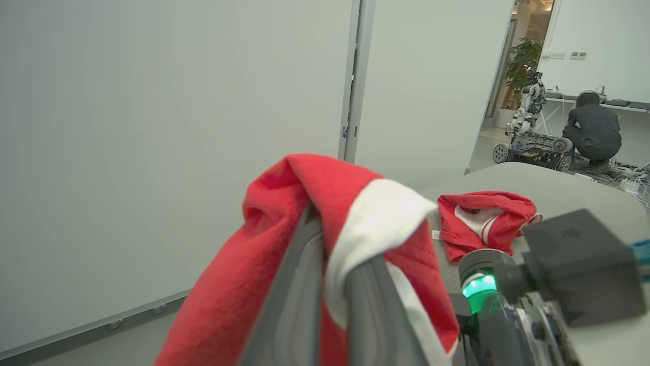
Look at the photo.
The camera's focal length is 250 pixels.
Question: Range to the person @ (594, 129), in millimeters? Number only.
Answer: 2118

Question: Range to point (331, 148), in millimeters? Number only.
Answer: 803

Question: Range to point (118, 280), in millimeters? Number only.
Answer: 542

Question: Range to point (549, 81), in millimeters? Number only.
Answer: 3228

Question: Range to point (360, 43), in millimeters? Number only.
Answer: 747

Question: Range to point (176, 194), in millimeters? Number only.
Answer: 563

